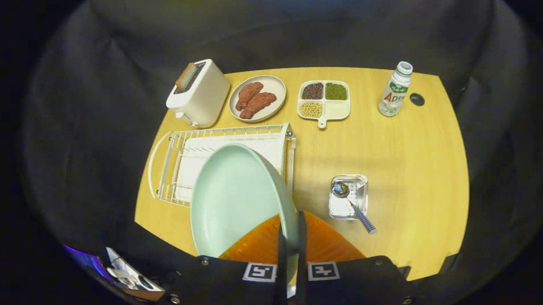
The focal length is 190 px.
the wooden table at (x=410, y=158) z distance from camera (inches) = 15.1
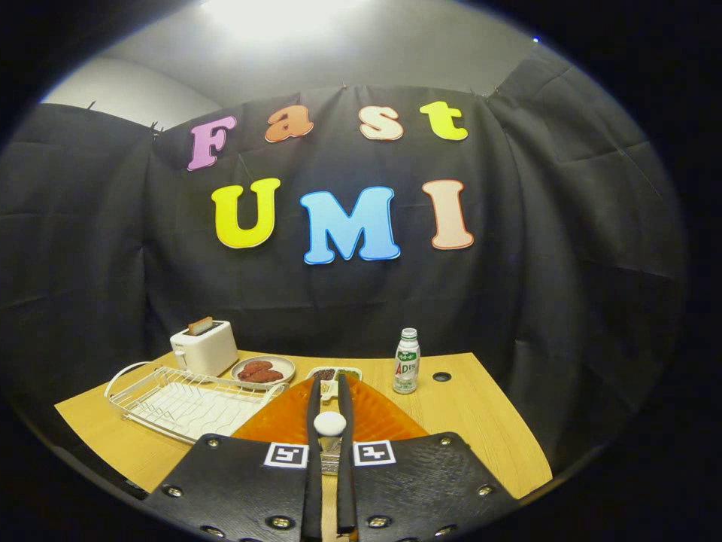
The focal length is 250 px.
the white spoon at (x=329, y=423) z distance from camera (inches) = 3.0
